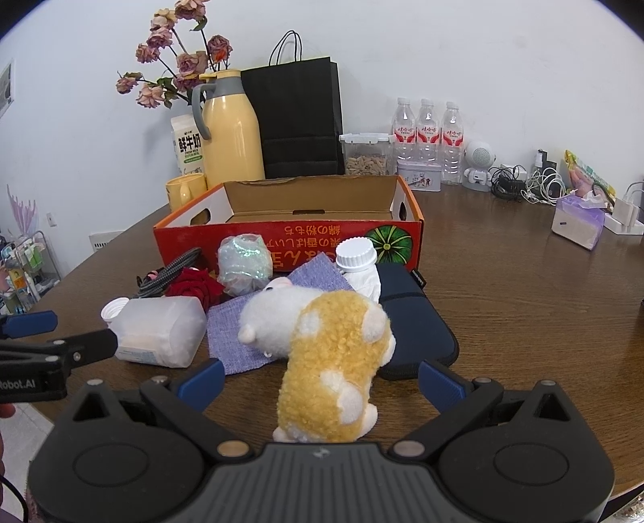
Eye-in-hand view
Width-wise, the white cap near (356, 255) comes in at 3.8 centimeters.
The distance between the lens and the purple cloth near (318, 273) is 28.6 centimeters.
